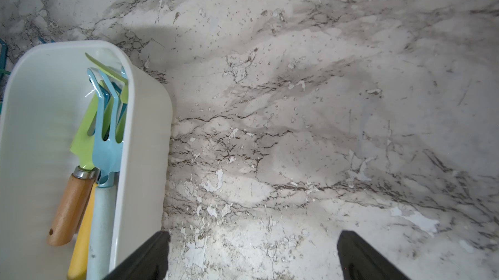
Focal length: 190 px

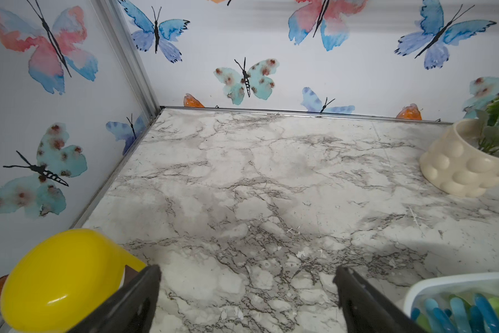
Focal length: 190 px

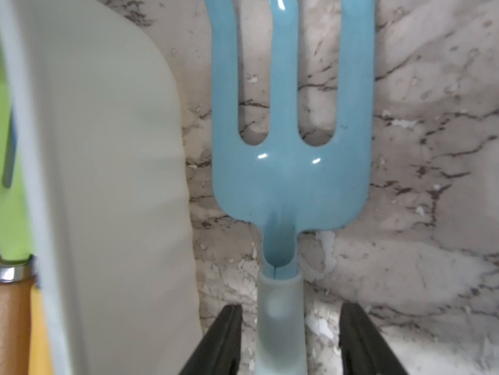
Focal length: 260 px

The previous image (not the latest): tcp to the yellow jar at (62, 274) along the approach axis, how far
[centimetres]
3.2 cm
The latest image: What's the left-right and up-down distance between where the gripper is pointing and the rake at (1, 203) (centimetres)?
Left: 15.1 cm and up: 1.2 cm
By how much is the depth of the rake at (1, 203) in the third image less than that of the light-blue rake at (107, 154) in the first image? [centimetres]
6.2 cm
